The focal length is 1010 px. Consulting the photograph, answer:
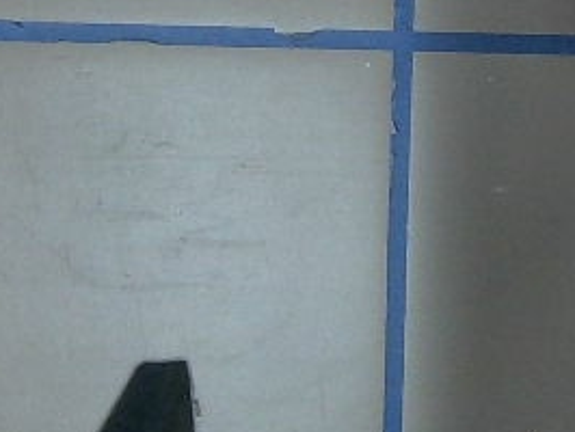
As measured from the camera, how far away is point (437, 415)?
0.529 meters

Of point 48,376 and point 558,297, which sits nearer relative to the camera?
point 558,297

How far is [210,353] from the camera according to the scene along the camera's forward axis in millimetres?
536

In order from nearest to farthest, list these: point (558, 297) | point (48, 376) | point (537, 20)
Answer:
point (537, 20) → point (558, 297) → point (48, 376)

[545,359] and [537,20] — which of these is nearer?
[537,20]

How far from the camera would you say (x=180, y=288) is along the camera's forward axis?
530 mm

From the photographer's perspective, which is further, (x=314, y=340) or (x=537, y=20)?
(x=314, y=340)

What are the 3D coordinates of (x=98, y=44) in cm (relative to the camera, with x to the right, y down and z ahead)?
(-9.2, -8.5, 50.6)

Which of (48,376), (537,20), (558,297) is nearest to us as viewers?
(537,20)

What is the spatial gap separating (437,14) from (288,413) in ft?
0.722

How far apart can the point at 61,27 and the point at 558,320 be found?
0.944 ft

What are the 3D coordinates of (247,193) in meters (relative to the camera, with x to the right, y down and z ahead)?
(-0.020, -0.012, 0.514)

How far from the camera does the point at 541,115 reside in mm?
486

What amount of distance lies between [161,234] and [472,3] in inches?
7.64

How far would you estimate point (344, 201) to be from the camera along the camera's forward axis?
0.509 m

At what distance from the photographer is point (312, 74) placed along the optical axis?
1.627ft

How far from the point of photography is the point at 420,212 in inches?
19.88

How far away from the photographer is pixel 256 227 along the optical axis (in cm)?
51.8

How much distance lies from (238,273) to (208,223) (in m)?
0.030

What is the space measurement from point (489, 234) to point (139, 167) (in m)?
0.178

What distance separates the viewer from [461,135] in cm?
49.3

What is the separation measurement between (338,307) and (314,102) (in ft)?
0.348

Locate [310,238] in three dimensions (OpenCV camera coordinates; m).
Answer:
(0.012, 0.011, 0.516)
